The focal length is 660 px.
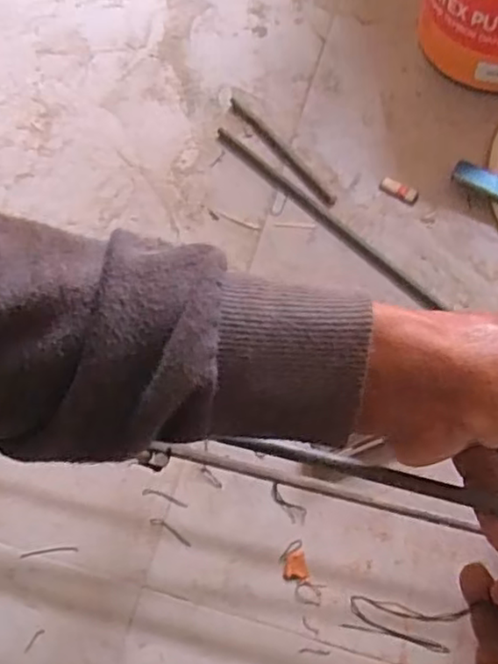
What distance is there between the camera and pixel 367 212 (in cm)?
56.2

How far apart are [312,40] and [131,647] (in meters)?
0.544

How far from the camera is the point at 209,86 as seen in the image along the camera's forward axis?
622mm

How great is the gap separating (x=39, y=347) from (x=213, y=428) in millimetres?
68

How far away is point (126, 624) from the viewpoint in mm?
450

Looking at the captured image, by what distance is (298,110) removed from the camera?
60.6 centimetres

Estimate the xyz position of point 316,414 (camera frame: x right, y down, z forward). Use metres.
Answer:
(0.024, 0.029, 0.235)

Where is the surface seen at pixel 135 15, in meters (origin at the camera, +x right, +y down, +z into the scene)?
(-0.111, -0.313, 0.657)

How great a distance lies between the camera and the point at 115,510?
47.9 centimetres

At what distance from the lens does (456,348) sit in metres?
0.226

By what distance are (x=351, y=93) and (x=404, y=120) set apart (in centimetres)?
5.8

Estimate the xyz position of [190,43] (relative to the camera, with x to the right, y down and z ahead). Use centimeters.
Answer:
(-5.5, -28.1, 64.4)

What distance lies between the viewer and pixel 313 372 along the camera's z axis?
0.227m

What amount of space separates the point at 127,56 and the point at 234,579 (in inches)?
19.06

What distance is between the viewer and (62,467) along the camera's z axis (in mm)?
491

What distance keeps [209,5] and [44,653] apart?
588mm

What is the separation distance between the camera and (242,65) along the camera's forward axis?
2.074 feet

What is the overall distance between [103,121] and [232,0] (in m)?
0.186
